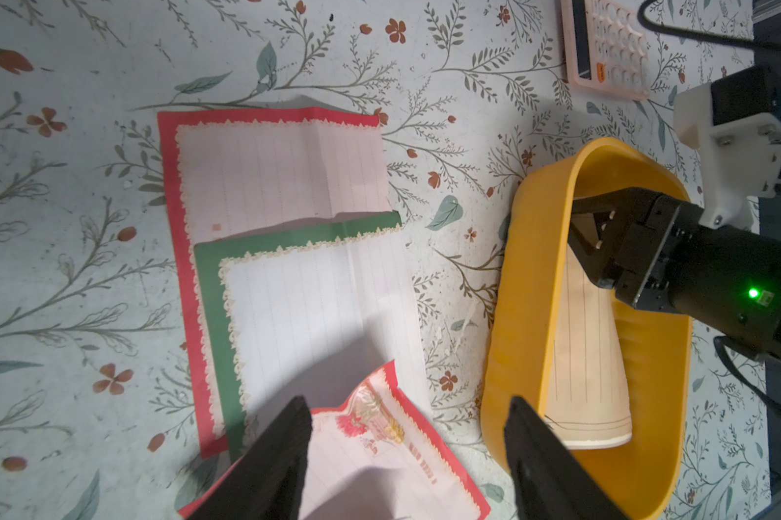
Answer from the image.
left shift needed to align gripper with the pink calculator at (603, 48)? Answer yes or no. no
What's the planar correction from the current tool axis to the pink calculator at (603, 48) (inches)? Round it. right: 7, up: 3
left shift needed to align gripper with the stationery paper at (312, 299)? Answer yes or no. yes
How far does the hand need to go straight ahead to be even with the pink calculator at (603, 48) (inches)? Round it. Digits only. 11
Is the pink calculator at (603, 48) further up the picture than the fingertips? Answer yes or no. yes
